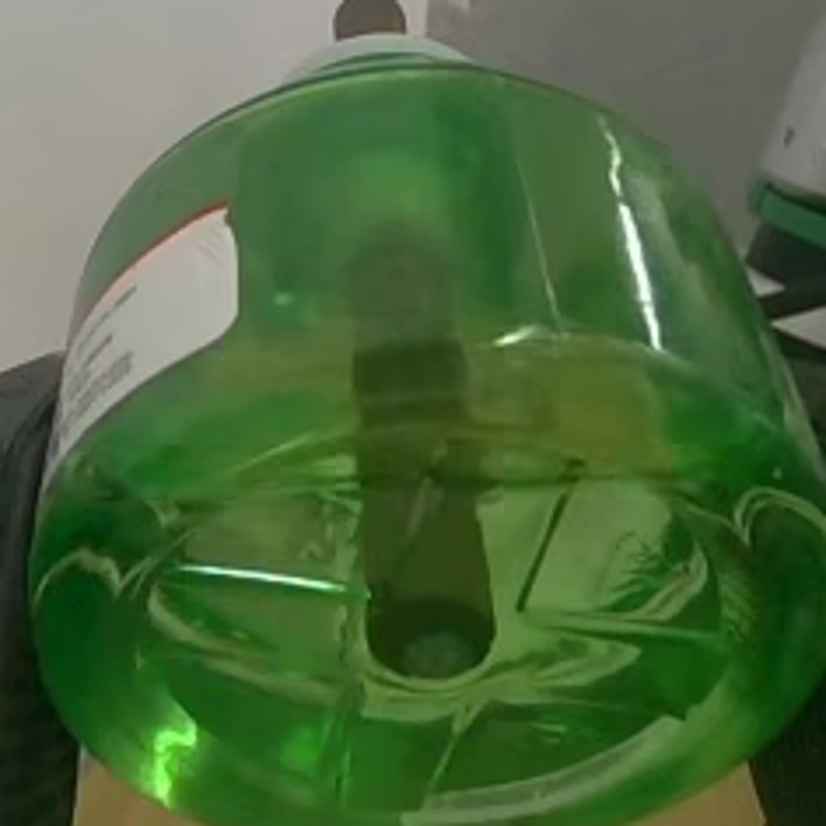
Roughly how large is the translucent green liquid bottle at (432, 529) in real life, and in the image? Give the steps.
Physical size ≈ 4.8 cm
Opposite edges: (168, 150), (633, 816)
Size in pixels = sqrt((633 - 168)^2 + (816 - 150)^2) = 812 px
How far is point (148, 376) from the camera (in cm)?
6.9
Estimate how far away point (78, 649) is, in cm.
7.2
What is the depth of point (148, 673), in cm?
7.2
